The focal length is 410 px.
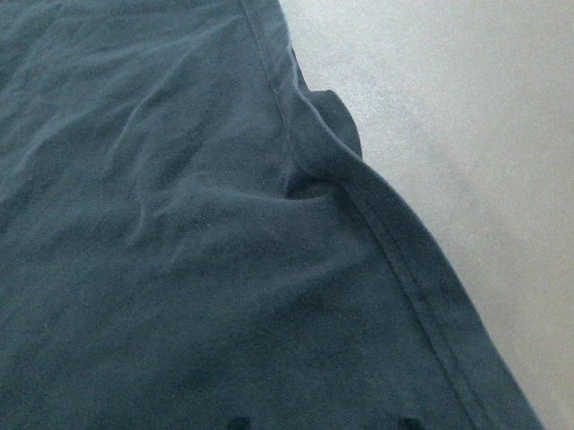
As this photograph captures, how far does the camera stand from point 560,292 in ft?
0.551

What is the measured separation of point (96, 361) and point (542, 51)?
0.873ft

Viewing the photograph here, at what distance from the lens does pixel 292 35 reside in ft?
0.828

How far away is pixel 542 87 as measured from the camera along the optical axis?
0.207 metres

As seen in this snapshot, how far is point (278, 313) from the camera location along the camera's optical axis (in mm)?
172

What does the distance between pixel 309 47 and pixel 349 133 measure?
75 millimetres

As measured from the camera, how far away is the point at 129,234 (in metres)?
0.210

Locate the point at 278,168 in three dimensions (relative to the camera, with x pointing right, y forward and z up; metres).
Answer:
(-0.005, 0.210, 0.023)

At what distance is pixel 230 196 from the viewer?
20.8 centimetres

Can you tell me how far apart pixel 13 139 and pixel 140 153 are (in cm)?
9.0

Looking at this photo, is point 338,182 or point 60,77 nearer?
point 338,182

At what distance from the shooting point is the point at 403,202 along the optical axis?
0.174 m

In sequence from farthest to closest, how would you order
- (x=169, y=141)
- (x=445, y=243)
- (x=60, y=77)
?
(x=60, y=77) → (x=169, y=141) → (x=445, y=243)

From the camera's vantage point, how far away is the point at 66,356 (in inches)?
7.32

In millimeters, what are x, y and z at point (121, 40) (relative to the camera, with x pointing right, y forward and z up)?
(-109, 271, 113)

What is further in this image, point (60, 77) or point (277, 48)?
point (60, 77)

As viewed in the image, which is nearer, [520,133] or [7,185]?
[520,133]

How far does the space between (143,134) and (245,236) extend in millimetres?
91

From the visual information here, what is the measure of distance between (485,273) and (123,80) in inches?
8.99

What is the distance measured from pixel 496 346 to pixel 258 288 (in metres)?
0.098

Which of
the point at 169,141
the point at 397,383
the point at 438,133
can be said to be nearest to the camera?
the point at 397,383

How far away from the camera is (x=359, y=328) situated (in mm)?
165

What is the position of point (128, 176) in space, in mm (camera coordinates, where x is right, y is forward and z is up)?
(-86, 225, 20)
